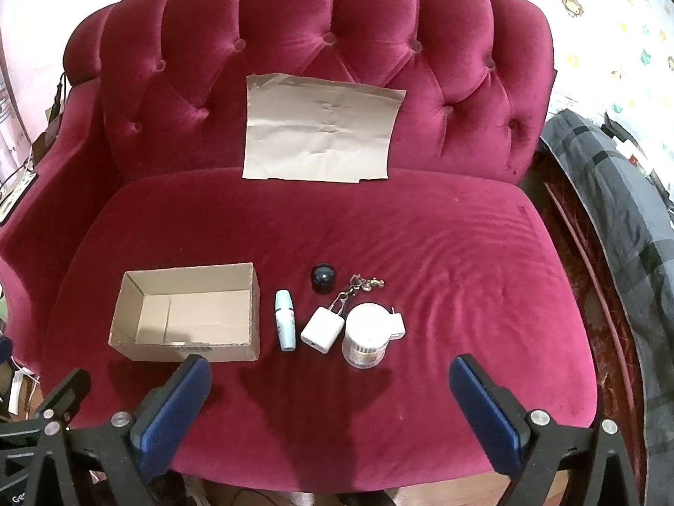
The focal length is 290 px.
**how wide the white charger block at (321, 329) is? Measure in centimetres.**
Around 4.4 centimetres.

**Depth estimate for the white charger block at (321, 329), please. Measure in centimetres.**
Around 37.9 centimetres.

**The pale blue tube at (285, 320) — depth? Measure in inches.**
Around 15.3 inches.

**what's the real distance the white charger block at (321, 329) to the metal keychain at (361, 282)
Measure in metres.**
Around 0.103 metres.

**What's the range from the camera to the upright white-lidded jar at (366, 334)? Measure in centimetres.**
Around 32.0 centimetres.

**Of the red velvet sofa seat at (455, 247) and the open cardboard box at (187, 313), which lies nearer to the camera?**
The open cardboard box.

